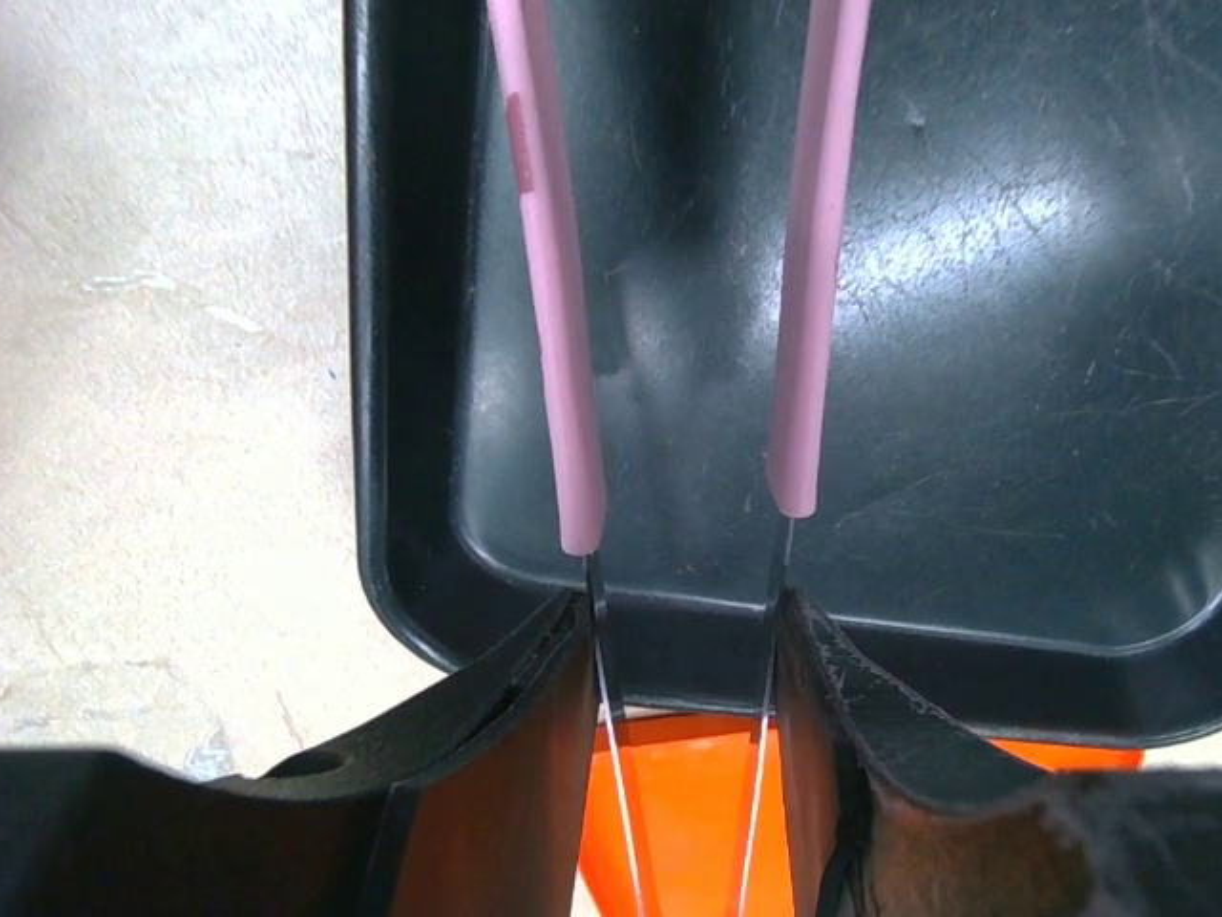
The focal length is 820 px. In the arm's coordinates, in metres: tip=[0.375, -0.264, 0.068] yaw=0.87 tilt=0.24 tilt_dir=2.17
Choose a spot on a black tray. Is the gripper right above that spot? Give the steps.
Black tray: pixel (1175, 421)
Going straight down, the gripper lands at: (681, 450)
Error right in the image ≈ 0.116 m
Error up in the image ≈ 0.005 m
Image right, in the arm's axes = (cos(yaw), sin(yaw)) = (cos(0.87), sin(0.87)) = (0.645, 0.764)
Image up, in the arm's axes = (-sin(yaw), cos(yaw)) = (-0.764, 0.645)
Move = error right × image right + error up × image up = 0.116 × (0.645, 0.764) + 0.005 × (-0.764, 0.645) = (0.071, 0.092) m
Goal = tip + move = (0.375, -0.264) + (0.071, 0.092) = (0.446, -0.172) m
Length of the move = √(0.071² + 0.092²) = 0.116 m
Lined up (within 0.02 m)? 0.116 ≥ 0.02, so no
